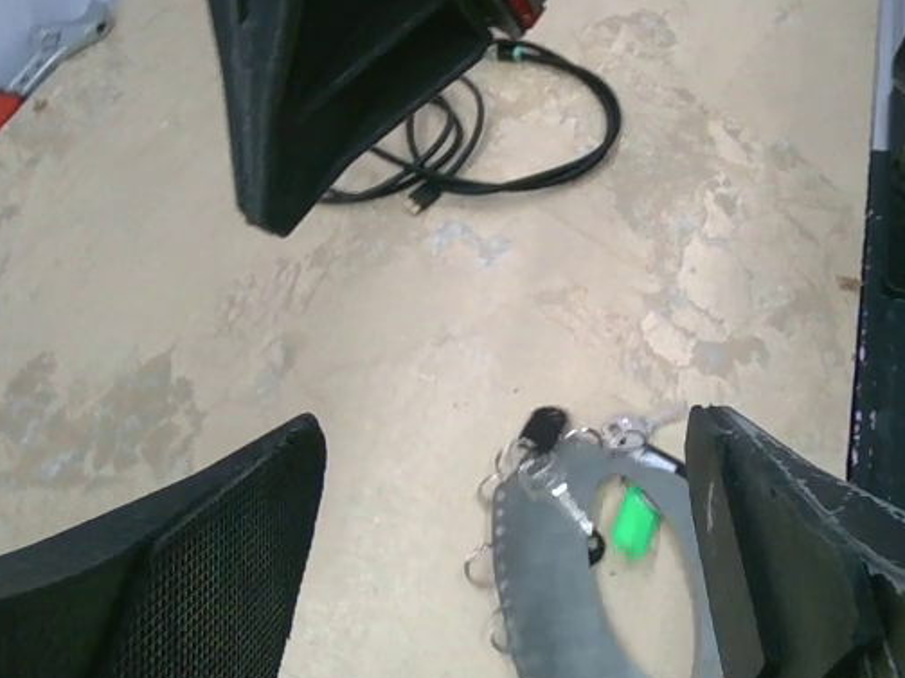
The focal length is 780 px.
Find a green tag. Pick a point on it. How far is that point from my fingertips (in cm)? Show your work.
Where the fingertips would meet: at (515, 419), depth: about 14.8 cm
Green tag: at (637, 520), depth: about 42.6 cm
Forward = object depth - fingertip depth = 42.6 - 14.8 = 27.8 cm
Right of the fingertips: about 5.2 cm
Down from the fingertips: about 10.1 cm
Straight-line distance = sqrt(forward^2 + right^2 + down^2) = sqrt(27.8^2 + 5.2^2 + 10.1^2) = 30.0 cm
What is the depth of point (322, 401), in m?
0.483
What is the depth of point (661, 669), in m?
0.386
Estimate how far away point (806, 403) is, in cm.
46.2
